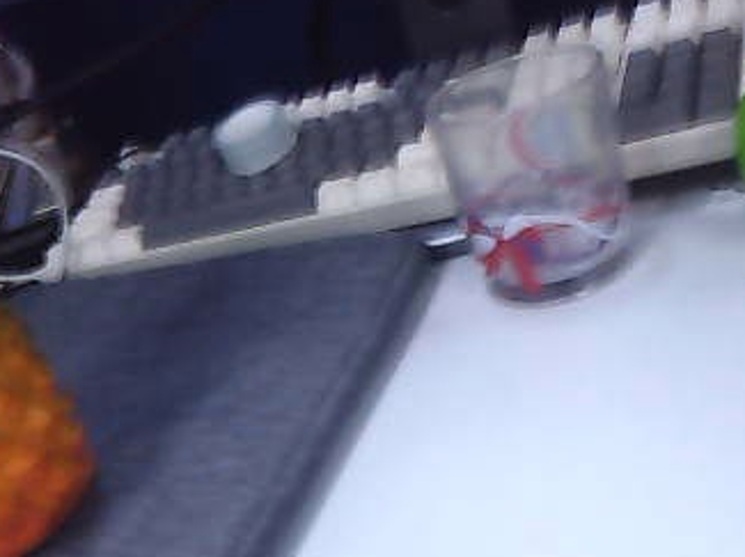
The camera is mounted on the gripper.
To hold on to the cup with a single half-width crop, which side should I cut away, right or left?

Left

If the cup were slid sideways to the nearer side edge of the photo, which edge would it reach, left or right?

Right

